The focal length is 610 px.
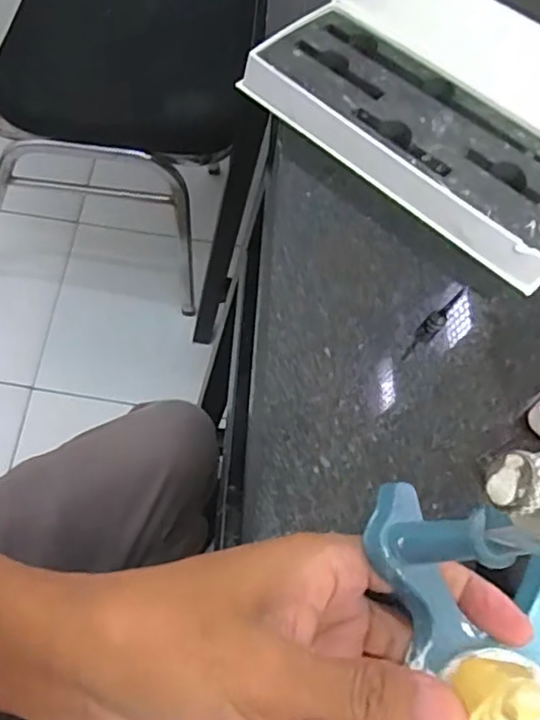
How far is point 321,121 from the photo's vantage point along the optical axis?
379mm

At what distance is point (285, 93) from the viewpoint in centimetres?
38.3

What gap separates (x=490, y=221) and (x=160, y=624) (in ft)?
0.879

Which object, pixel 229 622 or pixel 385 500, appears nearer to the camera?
pixel 229 622

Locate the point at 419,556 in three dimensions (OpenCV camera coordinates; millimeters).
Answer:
(46, 66, 216)

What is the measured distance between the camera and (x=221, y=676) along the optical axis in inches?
6.86

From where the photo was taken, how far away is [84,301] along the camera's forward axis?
1213mm

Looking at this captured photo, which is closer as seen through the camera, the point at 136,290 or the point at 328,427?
the point at 328,427

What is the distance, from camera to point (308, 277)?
336 mm

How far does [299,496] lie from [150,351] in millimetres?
984

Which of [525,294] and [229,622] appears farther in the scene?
[525,294]

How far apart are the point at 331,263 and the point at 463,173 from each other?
91 millimetres

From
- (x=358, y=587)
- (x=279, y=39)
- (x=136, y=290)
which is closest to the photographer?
(x=358, y=587)

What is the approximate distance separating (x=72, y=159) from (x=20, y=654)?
0.840m

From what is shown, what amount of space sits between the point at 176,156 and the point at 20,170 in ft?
0.839

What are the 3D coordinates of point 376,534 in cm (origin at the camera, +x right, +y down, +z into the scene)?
(3.4, 6.2, 22.5)

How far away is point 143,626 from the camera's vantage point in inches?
7.09

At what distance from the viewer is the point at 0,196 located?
939 millimetres

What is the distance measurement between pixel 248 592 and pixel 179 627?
1.00 inches

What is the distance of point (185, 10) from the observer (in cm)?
110.0

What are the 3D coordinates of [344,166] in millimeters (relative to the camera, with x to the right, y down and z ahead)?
(40, -118, 384)

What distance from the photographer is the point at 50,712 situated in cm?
19.3

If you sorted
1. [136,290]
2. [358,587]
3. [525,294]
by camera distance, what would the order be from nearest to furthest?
[358,587] → [525,294] → [136,290]
